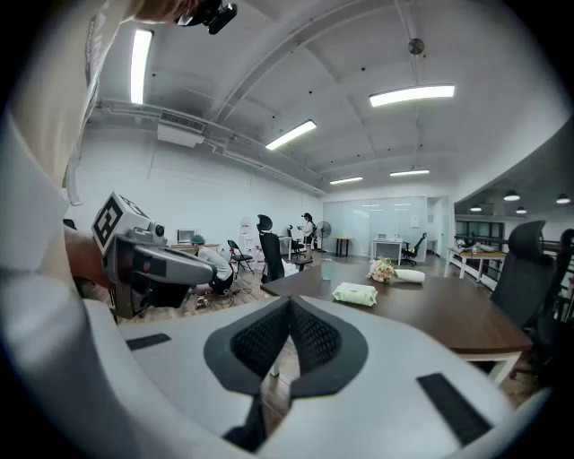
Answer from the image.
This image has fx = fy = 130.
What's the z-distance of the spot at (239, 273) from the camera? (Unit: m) about 2.991 meters
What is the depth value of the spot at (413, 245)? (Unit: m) about 3.727 meters
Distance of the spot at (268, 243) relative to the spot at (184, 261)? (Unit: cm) about 144.3 centimeters
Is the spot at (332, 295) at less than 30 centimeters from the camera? nope
